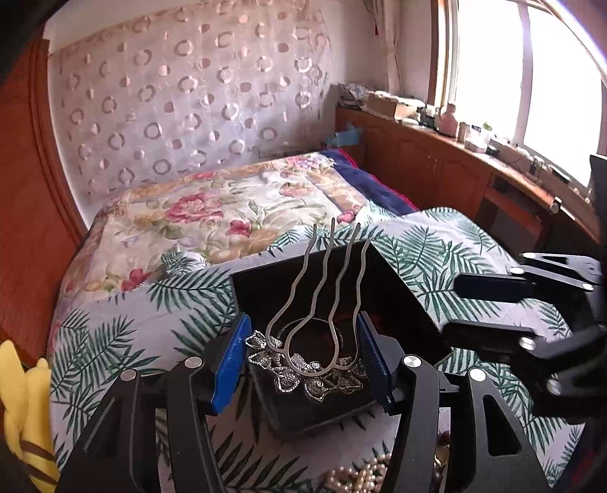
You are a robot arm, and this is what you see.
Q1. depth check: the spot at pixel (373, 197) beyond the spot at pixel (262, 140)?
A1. No.

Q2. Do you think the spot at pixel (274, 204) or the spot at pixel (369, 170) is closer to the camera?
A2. That's the spot at pixel (274, 204).

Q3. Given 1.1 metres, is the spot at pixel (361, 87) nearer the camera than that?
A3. No.

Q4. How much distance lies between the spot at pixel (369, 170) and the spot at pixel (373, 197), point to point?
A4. Around 0.94 metres.

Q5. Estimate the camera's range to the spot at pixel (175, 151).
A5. Looks like 1.52 metres.

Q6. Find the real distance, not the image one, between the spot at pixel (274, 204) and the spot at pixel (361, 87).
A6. Roughly 1.58 metres.

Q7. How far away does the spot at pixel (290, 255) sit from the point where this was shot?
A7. About 0.27 metres.

